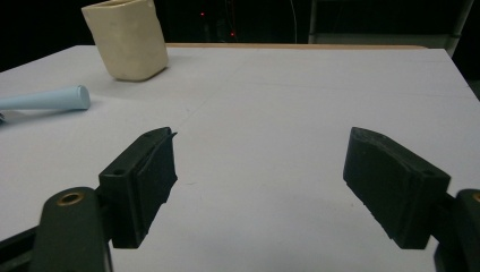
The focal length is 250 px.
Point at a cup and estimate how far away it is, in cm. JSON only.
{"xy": [122, 19], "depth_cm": 32.5}
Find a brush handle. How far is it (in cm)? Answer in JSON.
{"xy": [67, 99], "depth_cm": 30.2}
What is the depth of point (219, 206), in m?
0.17
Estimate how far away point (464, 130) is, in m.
0.21
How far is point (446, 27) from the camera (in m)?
1.33
